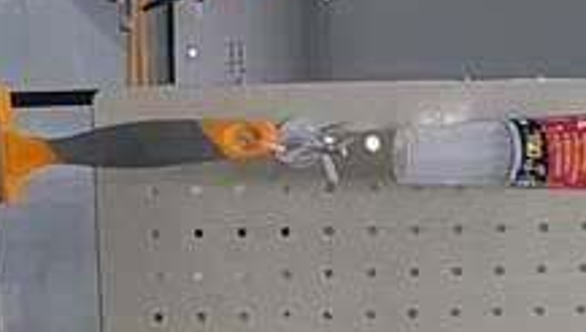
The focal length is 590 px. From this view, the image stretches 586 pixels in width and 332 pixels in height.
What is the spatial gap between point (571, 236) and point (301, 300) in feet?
0.611

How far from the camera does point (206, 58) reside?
5.786 meters

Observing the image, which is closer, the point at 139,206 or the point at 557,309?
the point at 139,206

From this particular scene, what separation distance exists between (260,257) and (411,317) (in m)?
0.111

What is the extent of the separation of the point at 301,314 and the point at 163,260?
0.101 metres

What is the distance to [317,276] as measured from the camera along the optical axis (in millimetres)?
397

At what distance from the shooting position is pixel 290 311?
1.299ft

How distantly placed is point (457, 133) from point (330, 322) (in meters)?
0.161

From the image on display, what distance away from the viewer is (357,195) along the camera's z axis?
39.7 cm

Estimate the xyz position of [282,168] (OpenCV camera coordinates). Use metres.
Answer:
(-0.009, 0.002, 0.390)

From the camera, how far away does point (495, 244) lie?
410 millimetres

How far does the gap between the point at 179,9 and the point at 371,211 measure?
5.714 metres

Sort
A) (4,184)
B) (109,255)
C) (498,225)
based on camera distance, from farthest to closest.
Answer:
1. (498,225)
2. (109,255)
3. (4,184)

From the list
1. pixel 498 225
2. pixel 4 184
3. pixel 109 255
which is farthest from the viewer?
pixel 498 225

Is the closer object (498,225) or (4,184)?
(4,184)

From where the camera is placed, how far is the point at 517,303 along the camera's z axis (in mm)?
414

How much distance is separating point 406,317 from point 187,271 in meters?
0.152

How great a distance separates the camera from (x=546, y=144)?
30.6 centimetres

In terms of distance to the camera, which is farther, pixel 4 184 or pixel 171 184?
pixel 171 184

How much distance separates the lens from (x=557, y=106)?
0.410 metres

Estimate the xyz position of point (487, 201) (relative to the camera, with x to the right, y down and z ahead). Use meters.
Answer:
(0.127, 0.024, 0.408)

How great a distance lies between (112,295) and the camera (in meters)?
0.381

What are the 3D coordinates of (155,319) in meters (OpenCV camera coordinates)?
(-0.095, 0.106, 0.387)
